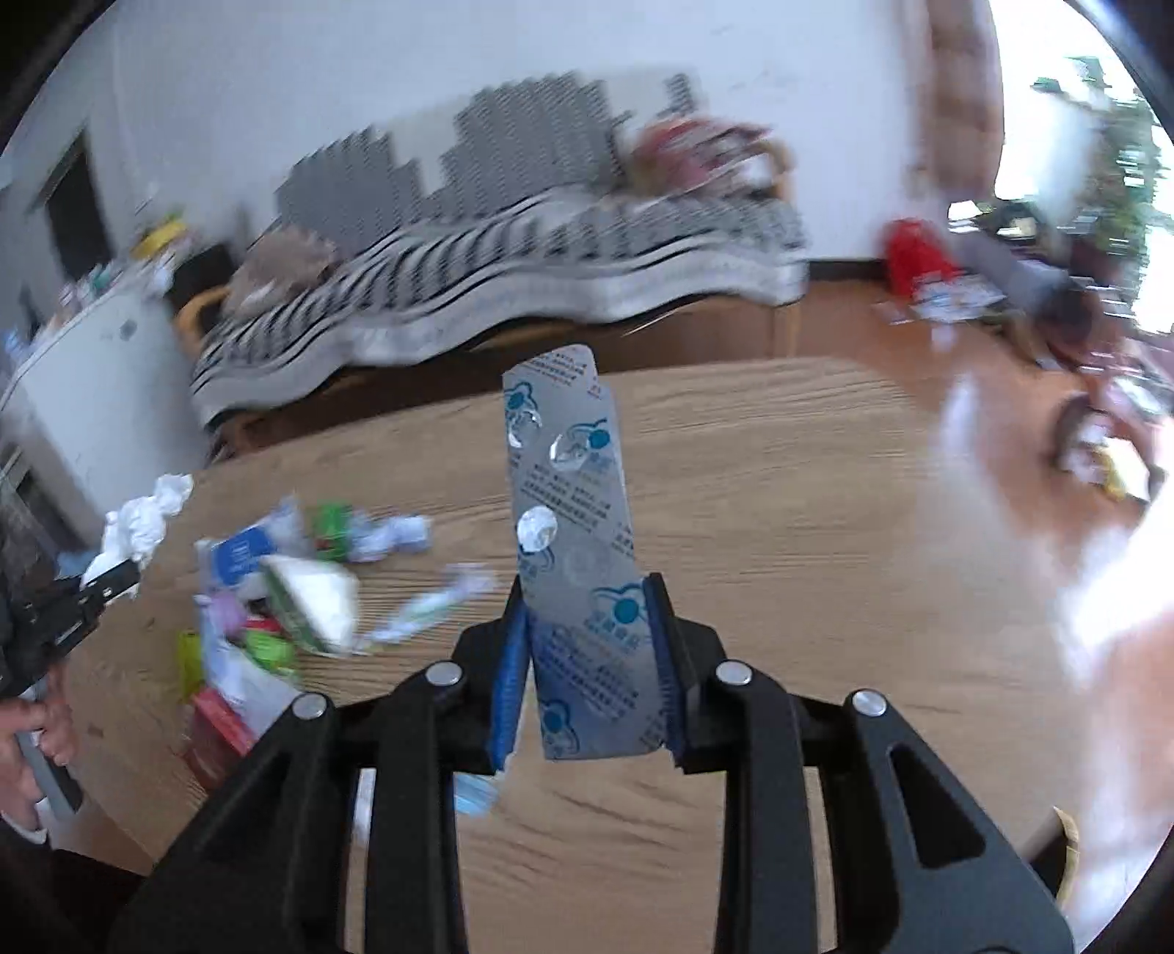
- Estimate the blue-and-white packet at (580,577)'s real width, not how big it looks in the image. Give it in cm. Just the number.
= 3.0
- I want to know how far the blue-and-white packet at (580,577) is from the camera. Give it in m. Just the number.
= 0.109
